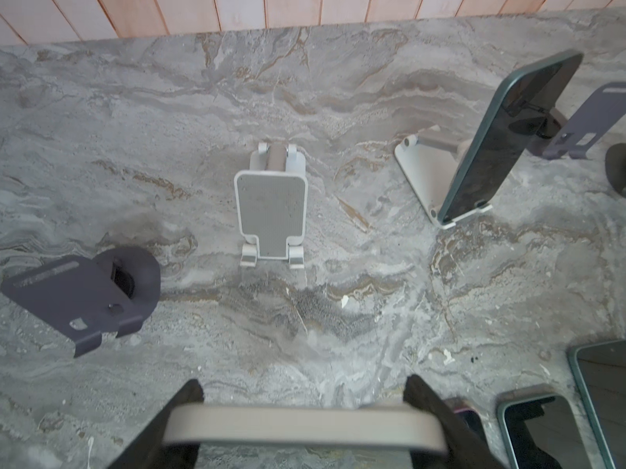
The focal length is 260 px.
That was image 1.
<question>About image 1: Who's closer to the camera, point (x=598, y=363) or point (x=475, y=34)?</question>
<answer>point (x=598, y=363)</answer>
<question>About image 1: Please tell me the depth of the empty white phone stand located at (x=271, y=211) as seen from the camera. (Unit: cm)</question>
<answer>25.0 centimetres</answer>
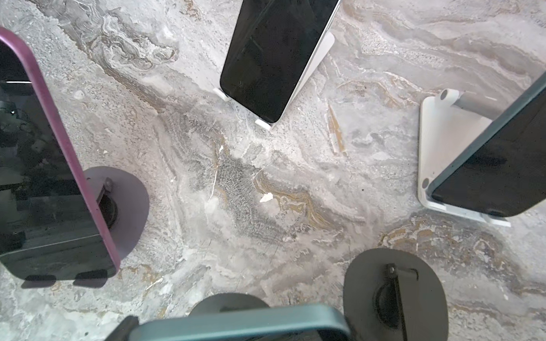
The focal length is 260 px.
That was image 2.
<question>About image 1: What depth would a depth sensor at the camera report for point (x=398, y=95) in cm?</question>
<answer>37.0 centimetres</answer>
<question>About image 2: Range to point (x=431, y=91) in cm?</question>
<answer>30.1 centimetres</answer>
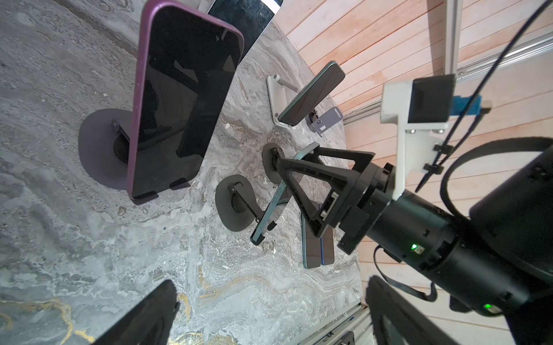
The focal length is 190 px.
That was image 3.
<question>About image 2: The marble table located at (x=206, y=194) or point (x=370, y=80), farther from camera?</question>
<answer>point (x=370, y=80)</answer>
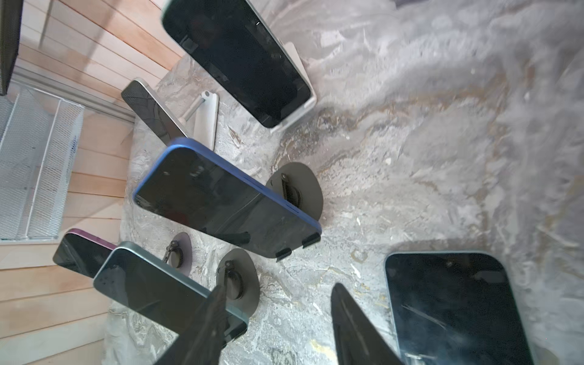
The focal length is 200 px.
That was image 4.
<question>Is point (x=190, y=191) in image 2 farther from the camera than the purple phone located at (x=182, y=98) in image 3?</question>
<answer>yes</answer>
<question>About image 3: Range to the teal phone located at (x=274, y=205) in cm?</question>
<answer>25.0 centimetres</answer>
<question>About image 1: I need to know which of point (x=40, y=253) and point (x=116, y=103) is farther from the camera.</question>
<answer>point (x=116, y=103)</answer>
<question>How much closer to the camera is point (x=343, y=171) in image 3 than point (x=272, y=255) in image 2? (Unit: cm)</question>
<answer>5.3 centimetres</answer>
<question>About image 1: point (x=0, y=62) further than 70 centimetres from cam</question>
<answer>no</answer>
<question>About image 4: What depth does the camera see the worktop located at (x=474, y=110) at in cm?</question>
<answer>15.6 centimetres</answer>
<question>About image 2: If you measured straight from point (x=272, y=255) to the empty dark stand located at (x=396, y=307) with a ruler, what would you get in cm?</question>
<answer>10.3 centimetres</answer>
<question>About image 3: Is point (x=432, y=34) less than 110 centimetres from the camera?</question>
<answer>yes</answer>
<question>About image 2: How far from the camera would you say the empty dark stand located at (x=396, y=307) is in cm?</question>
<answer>21.8 centimetres</answer>
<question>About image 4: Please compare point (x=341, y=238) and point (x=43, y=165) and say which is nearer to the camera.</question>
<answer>point (x=341, y=238)</answer>
